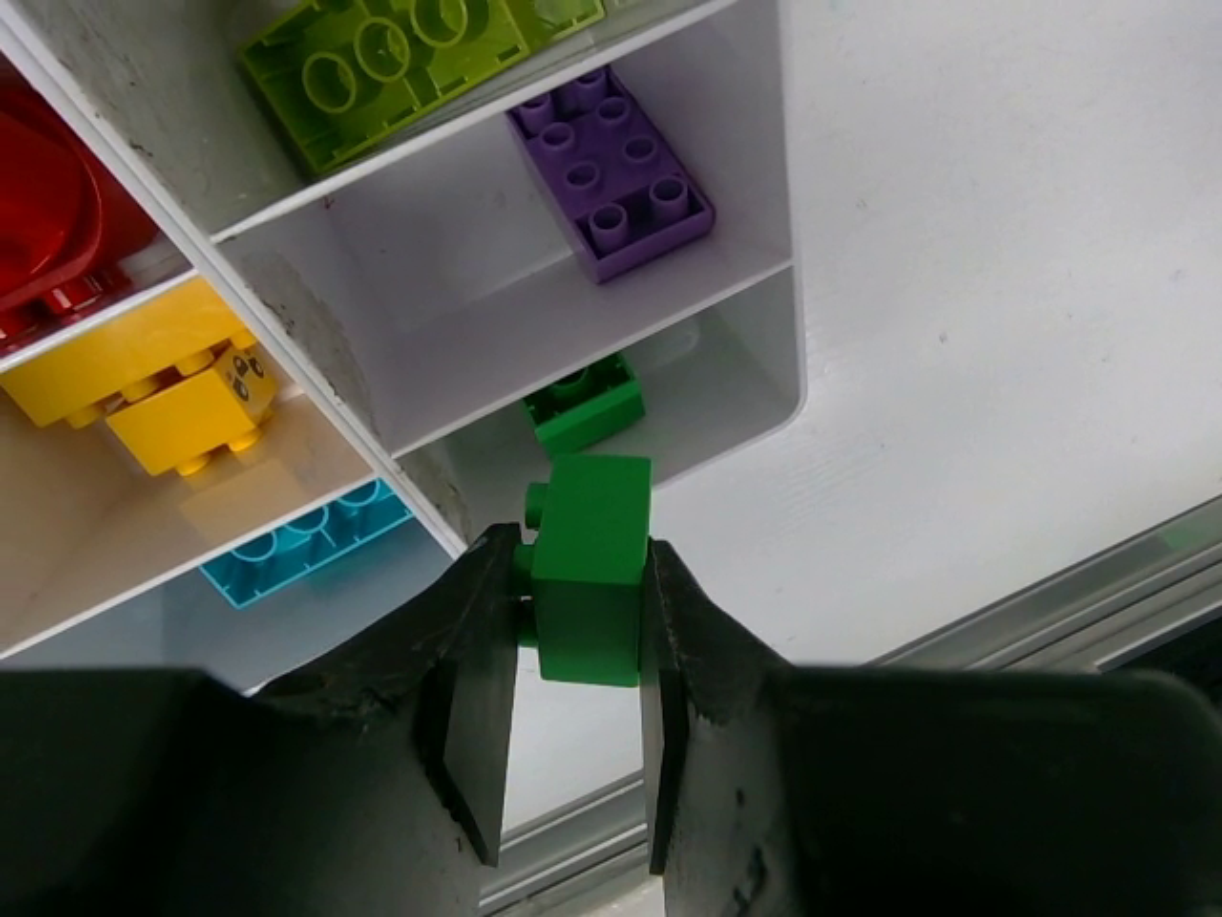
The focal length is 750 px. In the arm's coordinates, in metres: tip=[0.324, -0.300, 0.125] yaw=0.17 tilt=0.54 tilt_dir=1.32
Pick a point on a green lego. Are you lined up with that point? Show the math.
Green lego: pixel (596, 402)
Where the gripper would land: (580, 549)
Gap right in the picture ≈ 0.017 m
Gap up in the picture ≈ 0.010 m
Picture right, in the arm's axes = (cos(yaw), sin(yaw)) = (cos(0.17), sin(0.17)) = (0.986, 0.169)
Picture up, in the arm's axes = (-sin(yaw), cos(yaw)) = (-0.169, 0.986)
Move = gap right · picture right + gap up · picture up = 0.017 · (0.986, 0.169) + 0.010 · (-0.169, 0.986) = (0.015, 0.013) m
New position = tip + move = (0.324, -0.300) + (0.015, 0.013) = (0.339, -0.287) m
Length of the move = √(0.015² + 0.013²) = 0.01985 m
Lined up (within 0.02 m)? 0.01985 < 0.02, so yes
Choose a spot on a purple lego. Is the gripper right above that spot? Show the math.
Purple lego: pixel (631, 205)
Where the gripper would land: (580, 549)
Gap right in the picture ≈ 0.025 m
Gap up in the picture ≈ 0.062 m
Picture right, in the arm's axes = (cos(yaw), sin(yaw)) = (cos(0.17), sin(0.17)) = (0.986, 0.169)
Picture up, in the arm's axes = (-sin(yaw), cos(yaw)) = (-0.169, 0.986)
Move = gap right · picture right + gap up · picture up = 0.025 · (0.986, 0.169) + 0.062 · (-0.169, 0.986) = (0.014, 0.065) m
New position = tip + move = (0.324, -0.300) + (0.014, 0.065) = (0.338, -0.235) m
Length of the move = √(0.014² + 0.065²) = 0.066 m
Lined up (within 0.02 m)? 0.066 ≥ 0.02, so no
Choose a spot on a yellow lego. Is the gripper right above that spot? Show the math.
Yellow lego: pixel (218, 405)
Where the gripper would land: (580, 549)
Gap right in the picture ≈ -0.081 m
Gap up in the picture ≈ 0.012 m
Picture right, in the arm's axes = (cos(yaw), sin(yaw)) = (cos(0.17), sin(0.17)) = (0.986, 0.169)
Picture up, in the arm's axes = (-sin(yaw), cos(yaw)) = (-0.169, 0.986)
Move = gap right · picture right + gap up · picture up = -0.081 · (0.986, 0.169) + 0.012 · (-0.169, 0.986) = (-0.082, -0.002) m
New position = tip + move = (0.324, -0.300) + (-0.082, -0.002) = (0.242, -0.302) m
Length of the move = √((-0.082)² + (-0.002)²) = 0.082 m
Lined up (within 0.02 m)? 0.082 ≥ 0.02, so no
